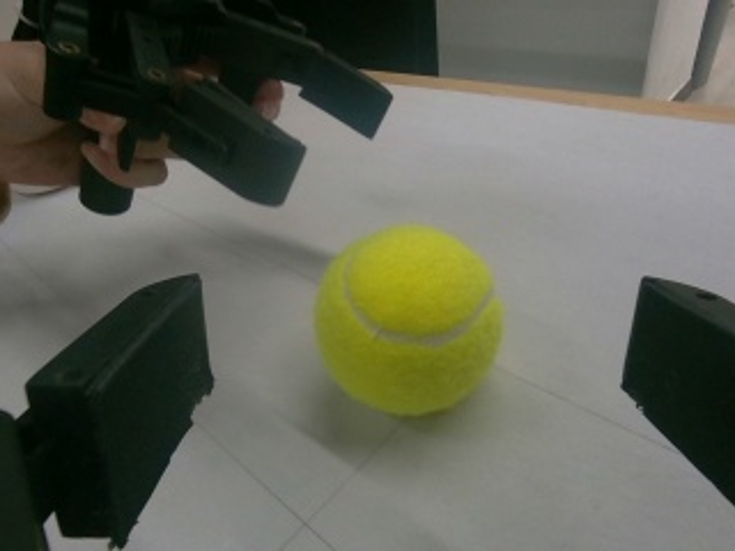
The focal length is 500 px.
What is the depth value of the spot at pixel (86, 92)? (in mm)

147 millimeters

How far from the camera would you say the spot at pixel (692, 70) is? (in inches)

64.4 inches

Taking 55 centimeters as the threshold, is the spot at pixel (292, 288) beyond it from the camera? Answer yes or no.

no

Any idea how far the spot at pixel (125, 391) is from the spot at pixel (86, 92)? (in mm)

118 millimeters

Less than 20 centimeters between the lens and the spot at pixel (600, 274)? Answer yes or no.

no

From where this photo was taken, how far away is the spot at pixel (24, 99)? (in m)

0.202 meters

